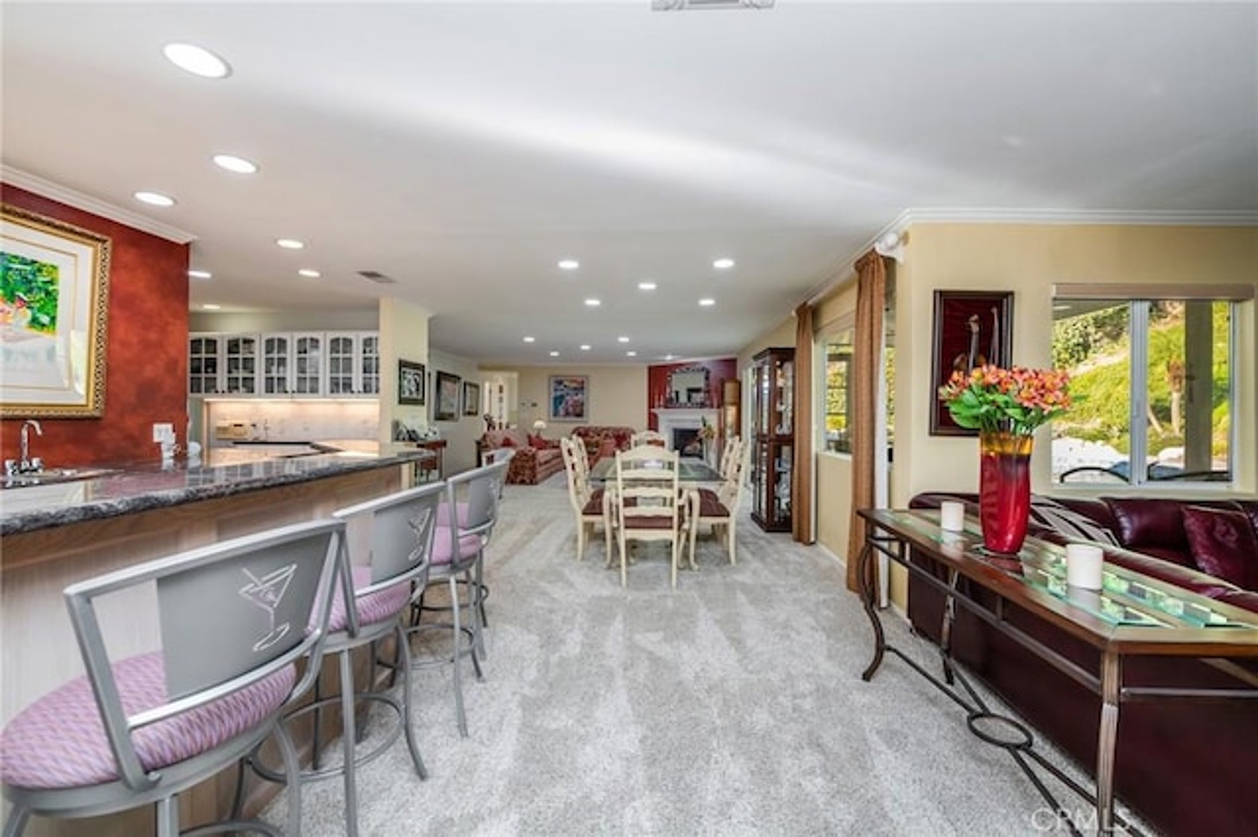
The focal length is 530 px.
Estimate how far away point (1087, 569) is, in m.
1.48
